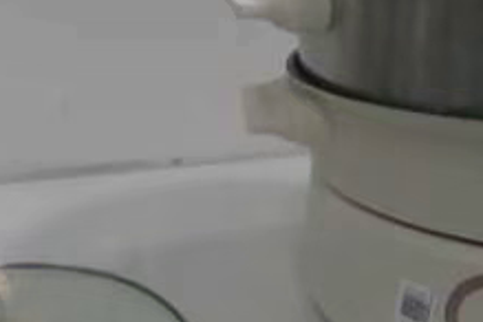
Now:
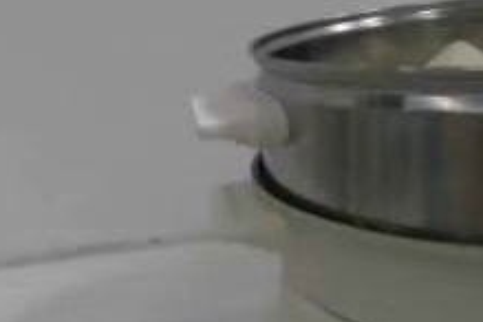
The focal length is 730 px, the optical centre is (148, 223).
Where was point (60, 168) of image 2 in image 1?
[83, 82]
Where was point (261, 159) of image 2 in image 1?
[298, 57]
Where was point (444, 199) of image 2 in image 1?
out of view
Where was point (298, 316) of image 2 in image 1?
[327, 214]
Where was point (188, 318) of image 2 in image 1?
[209, 232]
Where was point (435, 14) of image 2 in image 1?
out of view
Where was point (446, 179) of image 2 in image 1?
out of view
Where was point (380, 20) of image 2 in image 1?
out of view
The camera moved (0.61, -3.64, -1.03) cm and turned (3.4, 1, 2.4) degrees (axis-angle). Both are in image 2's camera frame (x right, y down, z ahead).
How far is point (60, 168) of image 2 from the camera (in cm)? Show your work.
In image 1: (83, 82)
Lens distortion: small
Without the rotation = (83, 82) rotated by (-3.4, -1, -2.4) degrees = (66, 129)
Disparity in y = 129 - 168 = -39 px
Pixels from centre = 129 - 223 = -94 px
Depth = (focal length * move down - pixels from centre * move ahead) / disparity = (730 * (-3.64) - (-94) * (-1.03)) / (-39) = (-2657.2 - 96.82) / (-39) = -2754.02 / (-39) = 70.6 cm
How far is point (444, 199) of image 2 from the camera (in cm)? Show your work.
In image 1: out of view, so can't triangulate
Depth by eye ~ 30.2 cm
